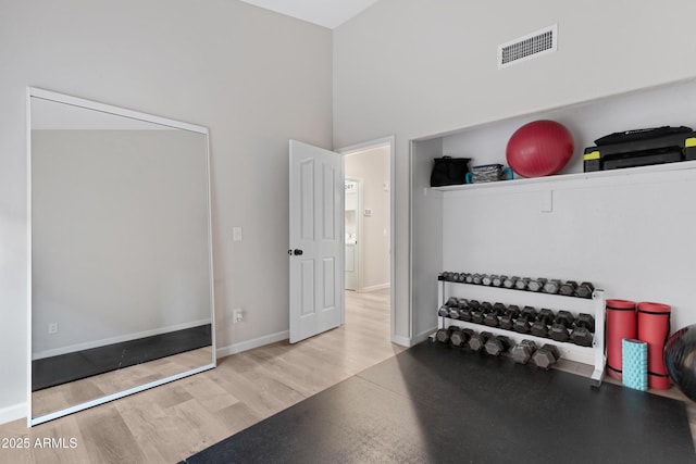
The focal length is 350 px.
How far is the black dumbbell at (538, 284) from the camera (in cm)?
306.1
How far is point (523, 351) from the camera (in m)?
3.062
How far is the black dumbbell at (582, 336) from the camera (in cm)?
273.5
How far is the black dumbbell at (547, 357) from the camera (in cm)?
293.8
